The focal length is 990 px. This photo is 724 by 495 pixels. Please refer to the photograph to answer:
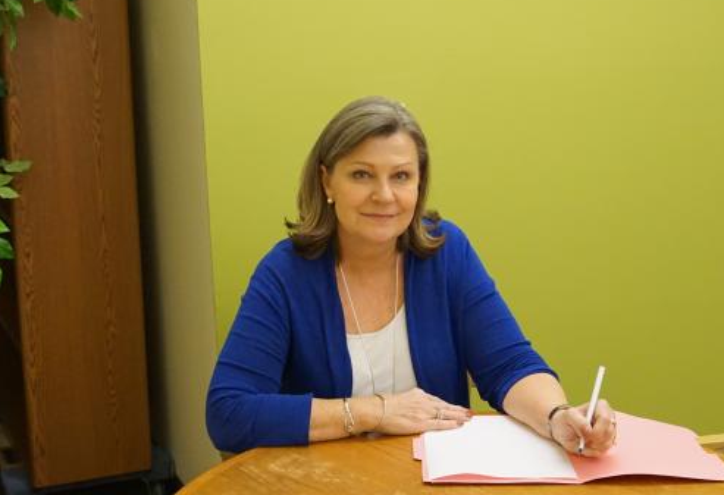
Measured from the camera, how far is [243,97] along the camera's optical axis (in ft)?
8.18

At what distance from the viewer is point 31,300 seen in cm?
282

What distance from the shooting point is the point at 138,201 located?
3.15 meters

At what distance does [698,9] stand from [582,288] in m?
0.93

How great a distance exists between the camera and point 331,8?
2.53m

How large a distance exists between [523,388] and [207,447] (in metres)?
1.23

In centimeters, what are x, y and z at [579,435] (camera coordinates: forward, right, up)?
(162, 36, -31)

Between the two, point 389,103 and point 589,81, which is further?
point 589,81

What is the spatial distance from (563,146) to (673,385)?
0.93 m

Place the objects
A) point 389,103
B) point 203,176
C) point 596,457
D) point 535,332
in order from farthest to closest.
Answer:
point 535,332 → point 203,176 → point 389,103 → point 596,457

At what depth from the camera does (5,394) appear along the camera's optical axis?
3.61m

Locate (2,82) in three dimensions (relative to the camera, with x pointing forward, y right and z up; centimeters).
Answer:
(268, -97, 44)

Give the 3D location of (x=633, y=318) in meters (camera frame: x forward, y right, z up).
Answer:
(3.14, 0.86, -0.22)

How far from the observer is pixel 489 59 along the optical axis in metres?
2.75

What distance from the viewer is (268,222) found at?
2577 millimetres

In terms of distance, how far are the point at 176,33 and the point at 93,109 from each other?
0.37m

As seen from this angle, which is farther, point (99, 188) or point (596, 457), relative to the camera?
point (99, 188)

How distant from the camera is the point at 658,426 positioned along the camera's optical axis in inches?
68.4

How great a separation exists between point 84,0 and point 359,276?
1.28 m

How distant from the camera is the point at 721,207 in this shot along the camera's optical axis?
126 inches

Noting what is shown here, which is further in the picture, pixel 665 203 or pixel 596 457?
pixel 665 203

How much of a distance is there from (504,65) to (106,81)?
44.4 inches

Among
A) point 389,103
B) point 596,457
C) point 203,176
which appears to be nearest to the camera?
point 596,457
